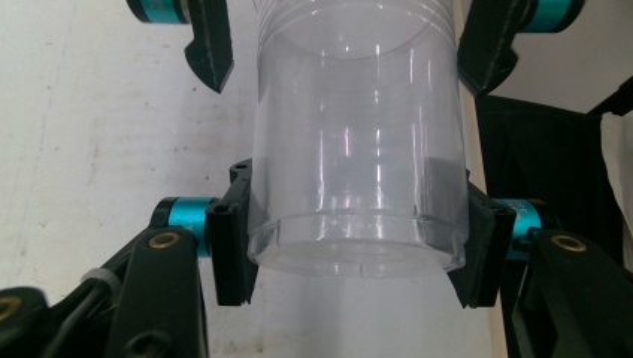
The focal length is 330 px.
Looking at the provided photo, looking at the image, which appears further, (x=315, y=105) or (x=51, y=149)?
(x=51, y=149)

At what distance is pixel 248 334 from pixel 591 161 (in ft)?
1.339

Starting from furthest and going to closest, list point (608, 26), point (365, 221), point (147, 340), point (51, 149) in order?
point (608, 26) > point (51, 149) > point (365, 221) > point (147, 340)

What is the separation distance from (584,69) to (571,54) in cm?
6.2

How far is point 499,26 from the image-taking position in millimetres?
80

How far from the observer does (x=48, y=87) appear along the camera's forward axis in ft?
0.773

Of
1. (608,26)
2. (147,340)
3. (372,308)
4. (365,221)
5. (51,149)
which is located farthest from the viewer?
(608,26)

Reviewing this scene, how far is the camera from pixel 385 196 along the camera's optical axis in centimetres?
7.2

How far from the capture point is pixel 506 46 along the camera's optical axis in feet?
0.267

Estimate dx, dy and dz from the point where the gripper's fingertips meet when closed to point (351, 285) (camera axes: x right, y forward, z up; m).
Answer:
(0.012, 0.092, -0.060)

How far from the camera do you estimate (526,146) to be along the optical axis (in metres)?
0.378

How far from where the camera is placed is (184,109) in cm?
23.4

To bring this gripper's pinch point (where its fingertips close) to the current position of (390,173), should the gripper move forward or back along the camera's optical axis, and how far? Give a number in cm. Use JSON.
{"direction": "back", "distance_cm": 4.0}

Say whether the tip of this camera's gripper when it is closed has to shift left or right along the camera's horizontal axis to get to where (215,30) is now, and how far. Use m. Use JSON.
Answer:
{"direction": "left", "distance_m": 0.036}

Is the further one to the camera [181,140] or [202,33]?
[181,140]

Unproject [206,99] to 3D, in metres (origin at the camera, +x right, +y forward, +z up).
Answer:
(-0.081, 0.237, 0.059)

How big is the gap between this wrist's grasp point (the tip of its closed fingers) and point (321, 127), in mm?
41

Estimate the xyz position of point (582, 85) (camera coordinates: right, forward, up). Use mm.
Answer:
(807, 974, 283)

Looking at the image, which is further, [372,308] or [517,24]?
[372,308]

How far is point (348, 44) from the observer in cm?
8.3

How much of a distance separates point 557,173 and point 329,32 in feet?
1.281

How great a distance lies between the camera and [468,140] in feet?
0.786

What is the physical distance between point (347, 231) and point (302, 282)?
0.147 metres

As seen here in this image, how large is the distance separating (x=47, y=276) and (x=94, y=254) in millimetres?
30

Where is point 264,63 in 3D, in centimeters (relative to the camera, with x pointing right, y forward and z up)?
(-1.5, 9.5, 3.4)

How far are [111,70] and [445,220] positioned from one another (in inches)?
10.38

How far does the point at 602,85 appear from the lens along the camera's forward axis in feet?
3.197
